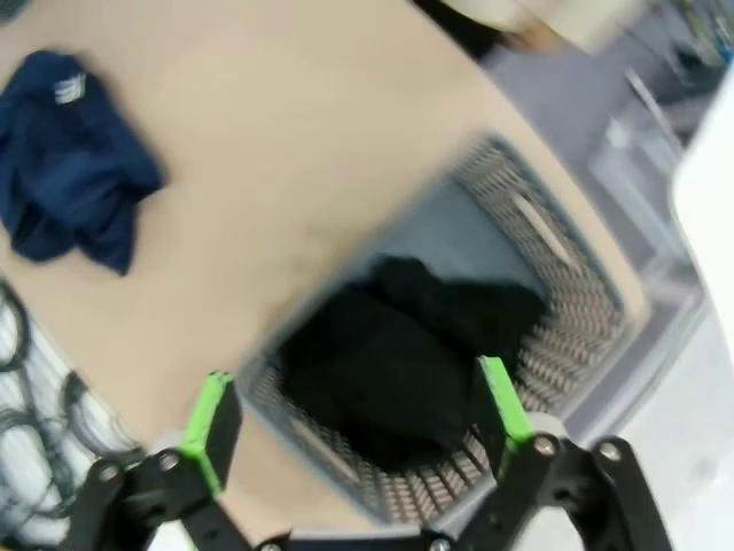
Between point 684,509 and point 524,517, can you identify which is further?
point 684,509

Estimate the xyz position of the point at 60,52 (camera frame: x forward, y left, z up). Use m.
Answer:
(0.358, 0.383, 0.291)

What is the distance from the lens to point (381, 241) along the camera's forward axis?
43.3 centimetres

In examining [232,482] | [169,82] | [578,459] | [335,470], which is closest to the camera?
[578,459]

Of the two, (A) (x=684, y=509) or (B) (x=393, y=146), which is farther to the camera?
(A) (x=684, y=509)

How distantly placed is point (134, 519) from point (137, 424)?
40.2cm

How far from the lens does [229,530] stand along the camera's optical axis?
0.241 ft

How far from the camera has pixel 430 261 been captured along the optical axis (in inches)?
17.40

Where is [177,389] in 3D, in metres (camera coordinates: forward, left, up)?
(0.416, 0.208, -0.113)

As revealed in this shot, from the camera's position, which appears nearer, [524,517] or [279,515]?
[524,517]

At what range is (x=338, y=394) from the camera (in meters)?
0.342

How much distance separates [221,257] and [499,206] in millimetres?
290

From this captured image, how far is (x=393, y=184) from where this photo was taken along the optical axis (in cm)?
43.2

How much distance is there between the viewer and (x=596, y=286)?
0.363 meters

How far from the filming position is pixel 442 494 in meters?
0.355

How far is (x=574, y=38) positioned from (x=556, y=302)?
0.412 metres

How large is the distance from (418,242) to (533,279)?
0.474 ft

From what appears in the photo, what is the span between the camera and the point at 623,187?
52.97 inches

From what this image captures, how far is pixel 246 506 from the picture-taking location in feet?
1.426

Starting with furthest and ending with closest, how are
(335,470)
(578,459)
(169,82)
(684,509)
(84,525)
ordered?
(684,509) > (169,82) > (335,470) > (578,459) > (84,525)

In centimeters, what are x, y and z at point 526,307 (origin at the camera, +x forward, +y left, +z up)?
(42.6, -17.0, -2.2)

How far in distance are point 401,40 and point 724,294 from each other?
652 mm

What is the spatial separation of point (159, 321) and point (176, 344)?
3.0cm
